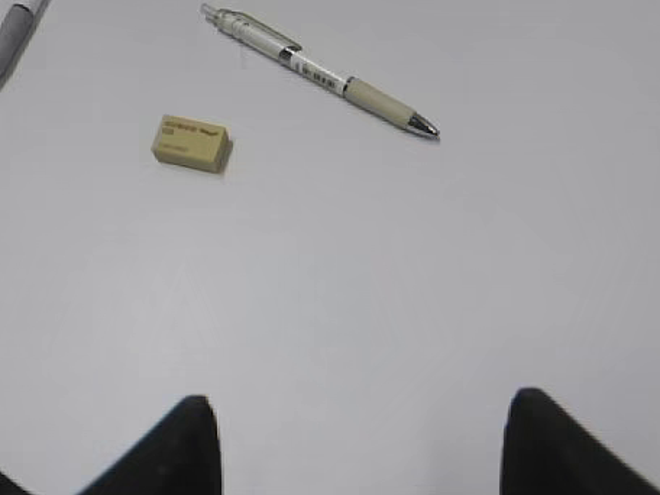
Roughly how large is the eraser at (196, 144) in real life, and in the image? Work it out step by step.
Physical size ≈ 3.3 cm
Edges: (157, 137), (225, 150)
Size in pixels = √((225 - 157)² + (150 - 137)²) = 69 px
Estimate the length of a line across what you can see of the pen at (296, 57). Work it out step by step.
Physical size ≈ 14.8 cm
Edges: (203, 6), (439, 135)
Size in pixels = √((439 - 203)² + (135 - 6)²) = 269 px
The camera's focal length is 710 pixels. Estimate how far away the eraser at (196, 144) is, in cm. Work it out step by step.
Depth = focal length · physical size / size in pixels = 710 · 3.3 / 69 = 34.0 cm
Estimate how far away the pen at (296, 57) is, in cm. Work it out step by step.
Depth = focal length · physical size / size in pixels = 710 · 14.8 / 269 = 39.1 cm
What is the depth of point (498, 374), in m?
0.325
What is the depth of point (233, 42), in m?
0.385
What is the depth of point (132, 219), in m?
0.346
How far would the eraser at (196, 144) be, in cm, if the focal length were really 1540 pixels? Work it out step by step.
Depth = focal length · physical size / size in pixels = 1540 · 3.3 / 69 = 73.7 cm
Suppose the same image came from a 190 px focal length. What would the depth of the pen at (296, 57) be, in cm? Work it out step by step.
Depth = focal length · physical size / size in pixels = 190 · 14.8 / 269 = 10.5 cm
